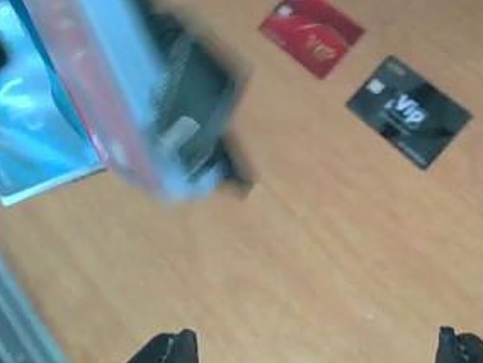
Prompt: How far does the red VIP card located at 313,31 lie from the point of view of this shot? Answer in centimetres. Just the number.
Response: 55

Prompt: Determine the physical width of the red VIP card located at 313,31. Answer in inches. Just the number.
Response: 2

